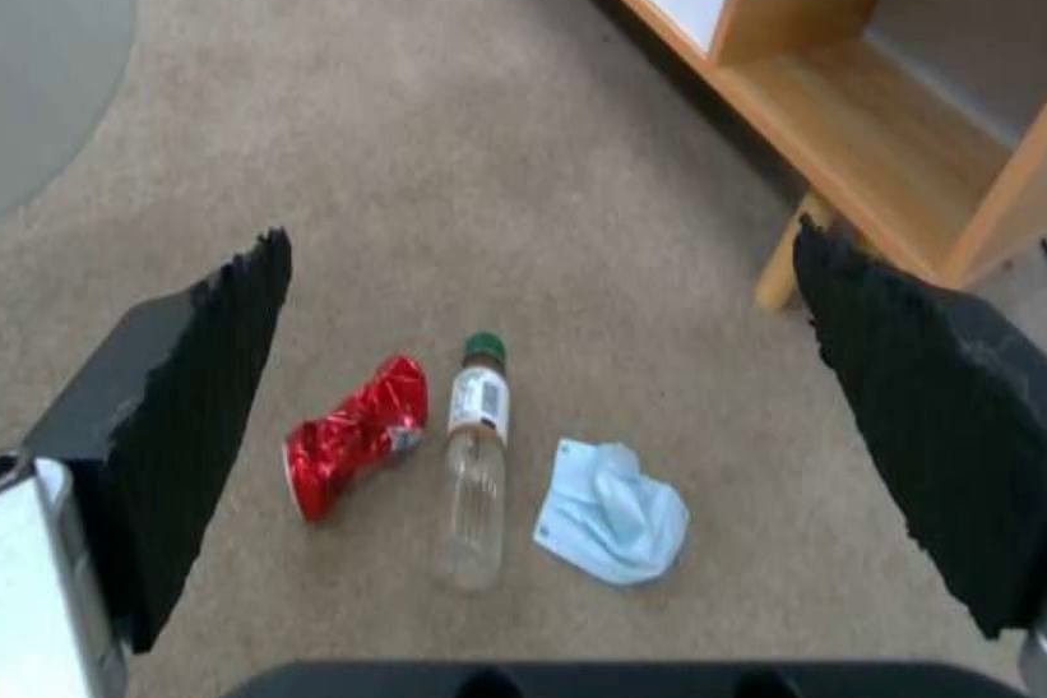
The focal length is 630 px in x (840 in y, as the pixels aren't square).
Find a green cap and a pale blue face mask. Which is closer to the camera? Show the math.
Green cap: pixel (481, 343), depth ≈ 56.9 cm
Pale blue face mask: pixel (617, 522), depth ≈ 50.6 cm
Compare the depths: 50.6 < 56.9
Closer to the camera: pale blue face mask
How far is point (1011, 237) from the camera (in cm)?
54.1
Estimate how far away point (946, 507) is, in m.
0.085
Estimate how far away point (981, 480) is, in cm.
8.0
